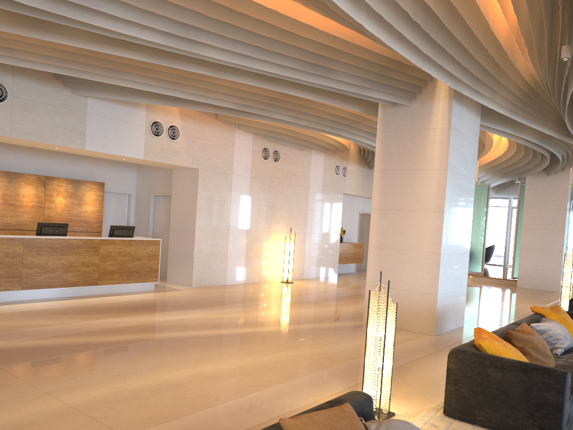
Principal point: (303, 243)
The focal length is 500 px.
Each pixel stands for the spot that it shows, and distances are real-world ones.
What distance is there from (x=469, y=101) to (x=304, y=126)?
3.50 metres

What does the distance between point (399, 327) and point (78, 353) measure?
4.65 meters

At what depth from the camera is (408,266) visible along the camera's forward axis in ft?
25.4

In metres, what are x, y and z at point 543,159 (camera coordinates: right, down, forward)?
(6.59, -2.31, 13.66)

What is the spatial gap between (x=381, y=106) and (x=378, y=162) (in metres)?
0.90

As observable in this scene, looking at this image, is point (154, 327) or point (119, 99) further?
point (119, 99)

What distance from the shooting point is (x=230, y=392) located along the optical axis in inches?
176

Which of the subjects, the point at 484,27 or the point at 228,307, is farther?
the point at 228,307

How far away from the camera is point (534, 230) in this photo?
15556 millimetres

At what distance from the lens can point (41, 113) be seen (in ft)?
26.6

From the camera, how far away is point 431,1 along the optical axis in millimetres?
4843

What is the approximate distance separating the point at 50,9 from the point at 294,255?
9407mm

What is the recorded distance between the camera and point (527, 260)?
15662 mm

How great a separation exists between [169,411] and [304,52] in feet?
15.3

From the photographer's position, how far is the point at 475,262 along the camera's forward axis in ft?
57.5

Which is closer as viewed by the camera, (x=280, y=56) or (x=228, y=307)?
(x=280, y=56)

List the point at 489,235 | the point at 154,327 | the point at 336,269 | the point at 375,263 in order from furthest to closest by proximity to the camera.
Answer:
the point at 489,235, the point at 336,269, the point at 375,263, the point at 154,327

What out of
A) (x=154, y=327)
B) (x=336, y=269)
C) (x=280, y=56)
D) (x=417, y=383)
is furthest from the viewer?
(x=336, y=269)

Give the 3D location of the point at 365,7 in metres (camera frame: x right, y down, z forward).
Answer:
(0.60, -2.28, 4.80)

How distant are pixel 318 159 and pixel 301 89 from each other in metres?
6.66

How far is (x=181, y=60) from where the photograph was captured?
258 inches

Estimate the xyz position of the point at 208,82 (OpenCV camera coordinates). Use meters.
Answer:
(-1.57, -2.66, 8.17)

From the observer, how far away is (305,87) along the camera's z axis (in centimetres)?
760
